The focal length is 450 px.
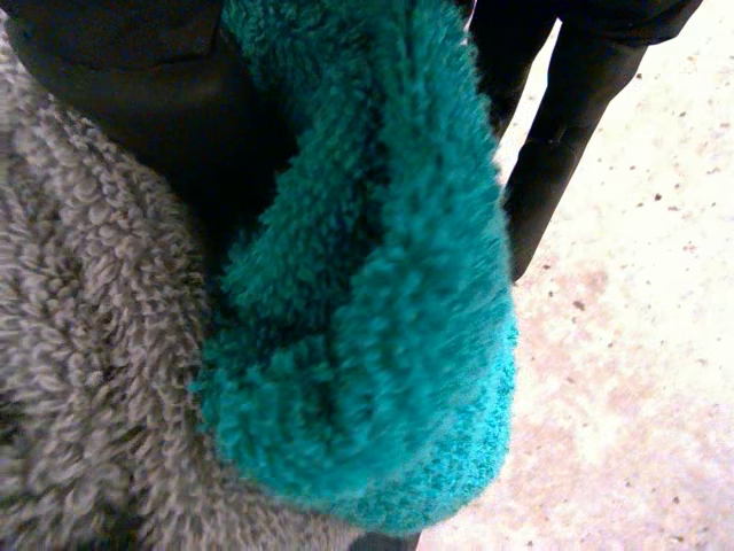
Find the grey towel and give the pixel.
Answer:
(69, 346)

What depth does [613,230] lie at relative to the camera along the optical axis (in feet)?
1.584

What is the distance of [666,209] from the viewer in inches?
18.88

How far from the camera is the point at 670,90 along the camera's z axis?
1.584 feet

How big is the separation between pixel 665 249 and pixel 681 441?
7.98 inches

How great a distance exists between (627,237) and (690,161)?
0.105 meters

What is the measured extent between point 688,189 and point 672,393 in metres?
0.217

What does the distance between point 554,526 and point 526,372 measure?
0.545ft

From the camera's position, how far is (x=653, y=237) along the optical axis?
480 millimetres

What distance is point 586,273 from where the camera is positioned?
0.484 meters

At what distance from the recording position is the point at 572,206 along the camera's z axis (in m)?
0.487

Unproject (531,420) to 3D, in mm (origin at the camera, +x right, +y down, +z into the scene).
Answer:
(181, 160, 483)

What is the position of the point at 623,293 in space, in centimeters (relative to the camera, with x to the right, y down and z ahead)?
(27.8, 2.3, 48.0)

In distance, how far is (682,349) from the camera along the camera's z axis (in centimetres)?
47.4

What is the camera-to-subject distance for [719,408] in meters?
0.469

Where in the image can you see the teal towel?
[379,288]
